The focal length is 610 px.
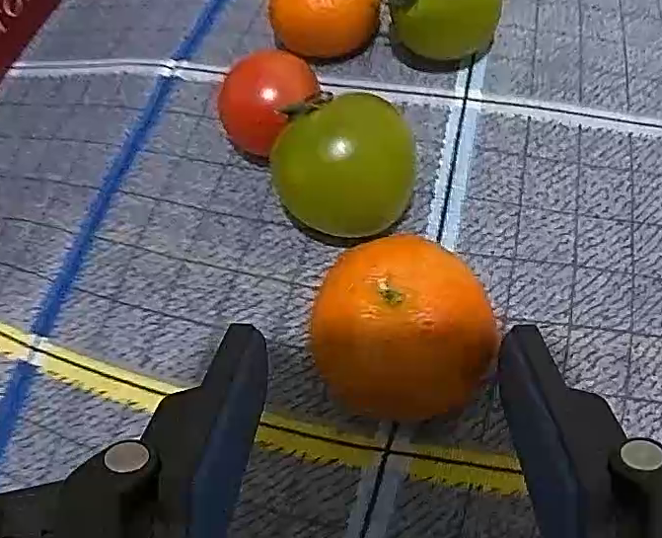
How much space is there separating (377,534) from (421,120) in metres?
0.12

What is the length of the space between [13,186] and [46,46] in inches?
2.99

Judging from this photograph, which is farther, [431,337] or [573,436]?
[431,337]

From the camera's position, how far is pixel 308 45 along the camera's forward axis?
18.6 centimetres

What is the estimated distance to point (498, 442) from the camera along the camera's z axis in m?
0.13

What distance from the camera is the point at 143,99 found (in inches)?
7.91

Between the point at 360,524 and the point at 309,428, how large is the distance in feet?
0.09

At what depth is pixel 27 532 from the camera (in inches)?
2.75

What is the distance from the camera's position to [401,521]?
12.8 cm

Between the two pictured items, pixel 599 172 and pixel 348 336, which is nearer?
pixel 348 336

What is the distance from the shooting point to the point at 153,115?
0.20 m

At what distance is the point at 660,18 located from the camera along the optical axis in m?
0.19

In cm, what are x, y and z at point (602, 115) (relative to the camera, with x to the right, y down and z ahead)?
(8.4, -4.6, 17.0)

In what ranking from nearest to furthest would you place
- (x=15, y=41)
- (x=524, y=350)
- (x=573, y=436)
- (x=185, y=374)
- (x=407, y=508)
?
(x=573, y=436), (x=524, y=350), (x=407, y=508), (x=185, y=374), (x=15, y=41)

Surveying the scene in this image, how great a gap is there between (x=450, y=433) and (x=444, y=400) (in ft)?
0.07

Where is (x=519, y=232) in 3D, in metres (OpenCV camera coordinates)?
(0.050, -0.009, 0.156)

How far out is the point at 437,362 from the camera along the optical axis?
0.381ft

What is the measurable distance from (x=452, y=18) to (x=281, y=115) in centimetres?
6.0

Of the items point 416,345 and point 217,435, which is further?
point 416,345

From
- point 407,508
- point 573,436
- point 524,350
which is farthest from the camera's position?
point 407,508

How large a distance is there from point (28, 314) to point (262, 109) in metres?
0.09

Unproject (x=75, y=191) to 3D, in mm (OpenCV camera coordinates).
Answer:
(-84, -23, 186)

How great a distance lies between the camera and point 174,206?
0.581ft
